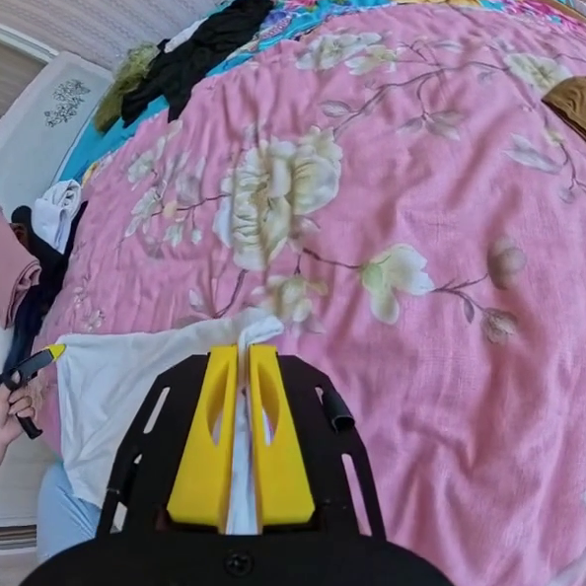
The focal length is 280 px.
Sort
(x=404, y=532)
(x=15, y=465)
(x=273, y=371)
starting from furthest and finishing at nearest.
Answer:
(x=15, y=465), (x=404, y=532), (x=273, y=371)

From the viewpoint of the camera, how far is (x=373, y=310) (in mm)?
186

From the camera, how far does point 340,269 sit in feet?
0.69

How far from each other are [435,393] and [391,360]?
0.117 ft

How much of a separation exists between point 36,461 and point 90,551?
65.58 inches

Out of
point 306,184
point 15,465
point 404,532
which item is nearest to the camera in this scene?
point 404,532

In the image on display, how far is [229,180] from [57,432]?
1.824 feet

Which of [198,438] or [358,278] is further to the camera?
[358,278]

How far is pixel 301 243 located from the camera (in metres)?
0.24

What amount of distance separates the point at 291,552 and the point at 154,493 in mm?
36

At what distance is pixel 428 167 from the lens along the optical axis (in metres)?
0.21

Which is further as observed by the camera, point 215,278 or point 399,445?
point 215,278

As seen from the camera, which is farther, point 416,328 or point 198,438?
point 416,328

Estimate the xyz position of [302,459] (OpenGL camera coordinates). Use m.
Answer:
(0.004, -0.043, -0.065)

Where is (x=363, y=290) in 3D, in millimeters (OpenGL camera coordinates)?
(50, 3, -195)

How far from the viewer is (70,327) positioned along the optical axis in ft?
1.37

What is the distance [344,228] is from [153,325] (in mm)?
243

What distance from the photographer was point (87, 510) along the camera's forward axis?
0.33 metres

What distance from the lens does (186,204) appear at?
1.195 ft

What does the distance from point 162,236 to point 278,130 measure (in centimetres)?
21.4

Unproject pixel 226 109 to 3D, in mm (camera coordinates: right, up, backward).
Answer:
(-90, 297, -388)

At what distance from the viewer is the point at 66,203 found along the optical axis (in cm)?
57.3

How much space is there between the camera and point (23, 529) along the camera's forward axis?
605 millimetres
